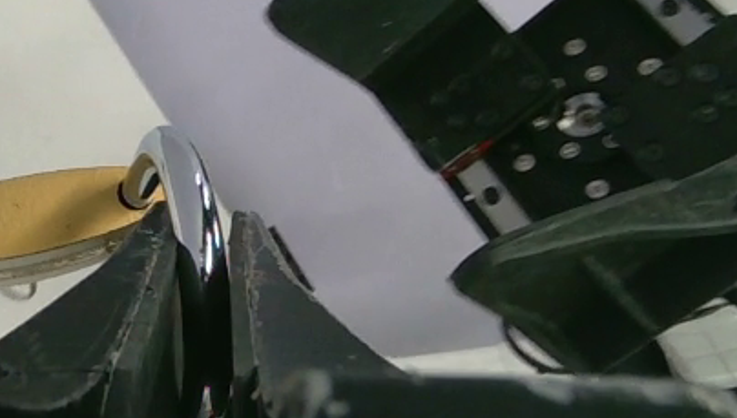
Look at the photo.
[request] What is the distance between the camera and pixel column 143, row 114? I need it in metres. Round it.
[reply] 0.78 metres.
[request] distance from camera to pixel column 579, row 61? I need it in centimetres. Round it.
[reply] 26 centimetres.
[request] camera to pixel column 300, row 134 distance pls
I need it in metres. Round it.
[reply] 0.86 metres.
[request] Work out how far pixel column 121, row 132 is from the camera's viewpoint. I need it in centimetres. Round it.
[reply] 74 centimetres.
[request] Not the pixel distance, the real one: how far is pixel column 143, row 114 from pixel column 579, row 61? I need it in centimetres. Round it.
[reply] 60 centimetres.
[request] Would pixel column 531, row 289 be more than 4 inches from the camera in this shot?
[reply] Yes.
